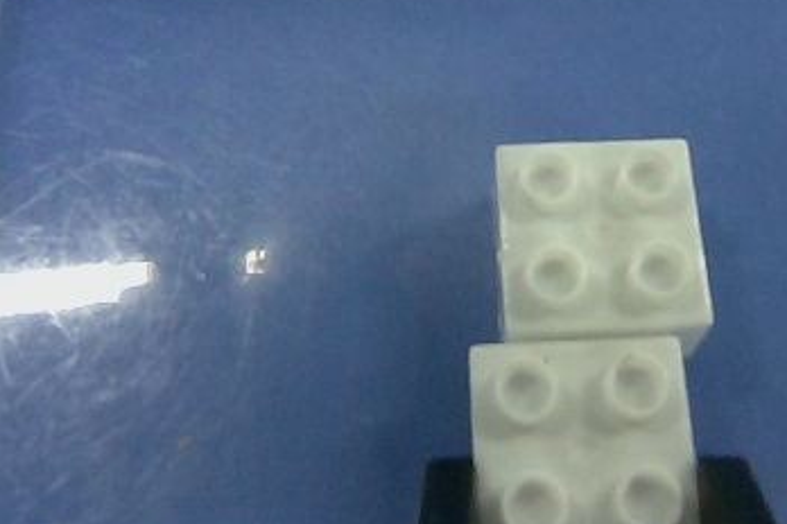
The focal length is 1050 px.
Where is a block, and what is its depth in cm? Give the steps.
Location: (582, 423)
Opposite edges: (476, 462), (692, 447)
Apparent size = sqrt((692 - 476)^2 + (462 - 447)^2) = 217 px
Real size ≈ 3.0 cm
Depth = focal length * real size / apparent size = 1050 * 3.0 / 217 = 14.5 cm
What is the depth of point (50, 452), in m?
0.17
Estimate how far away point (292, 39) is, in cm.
20.2
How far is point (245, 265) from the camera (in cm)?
18.2
